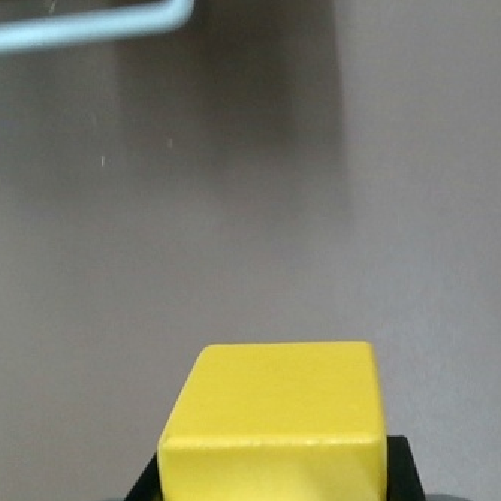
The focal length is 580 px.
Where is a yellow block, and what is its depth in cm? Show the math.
Pixel: (274, 474)
Edges: (160, 476), (386, 476)
Apparent span = 386 - 160 = 226 px
Actual span ≈ 4.9 cm
Depth = focal length · actual span / apparent span = 580 · 4.9 / 226 = 12.6 cm
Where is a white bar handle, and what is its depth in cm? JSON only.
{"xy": [154, 18], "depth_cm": 28.4}
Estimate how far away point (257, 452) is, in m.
0.124
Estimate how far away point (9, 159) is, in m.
0.446
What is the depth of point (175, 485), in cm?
12.6
